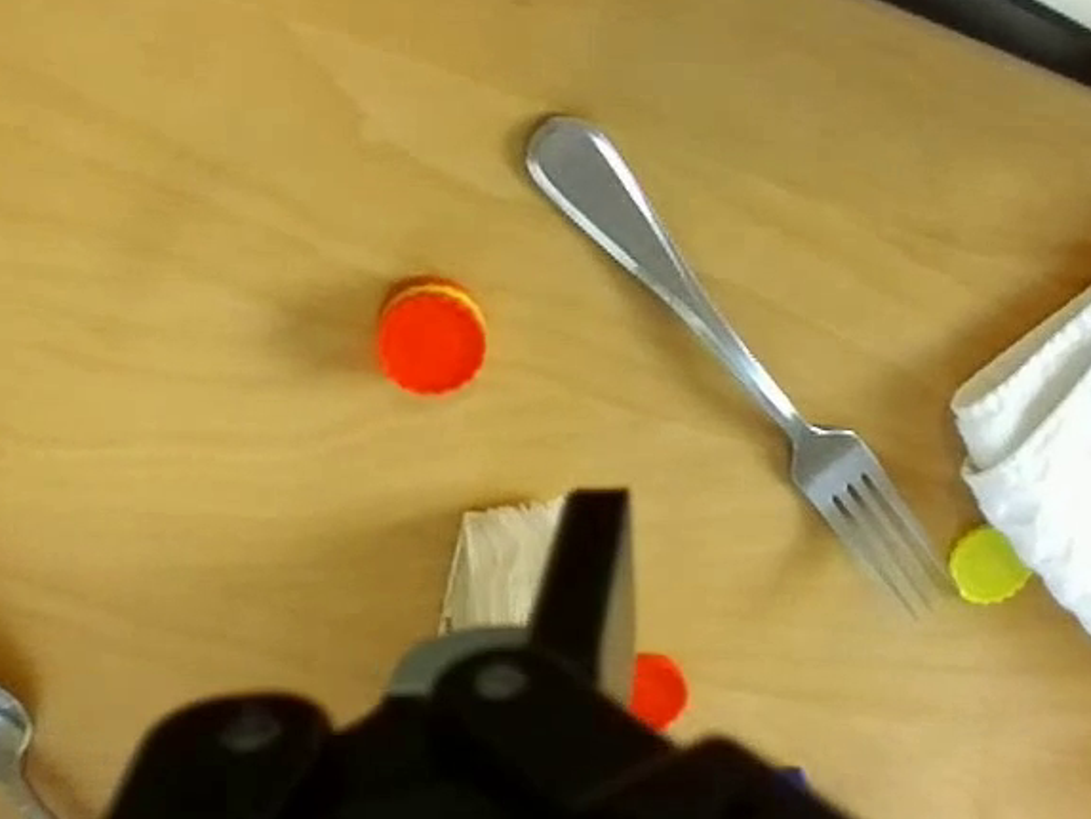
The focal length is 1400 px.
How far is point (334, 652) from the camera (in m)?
0.465
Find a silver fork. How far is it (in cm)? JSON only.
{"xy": [579, 170], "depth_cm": 41.2}
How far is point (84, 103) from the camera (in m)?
0.380
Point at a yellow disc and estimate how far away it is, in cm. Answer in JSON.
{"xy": [985, 566], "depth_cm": 50.4}
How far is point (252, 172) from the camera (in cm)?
39.6
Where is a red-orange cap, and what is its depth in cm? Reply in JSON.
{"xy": [435, 338], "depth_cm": 41.3}
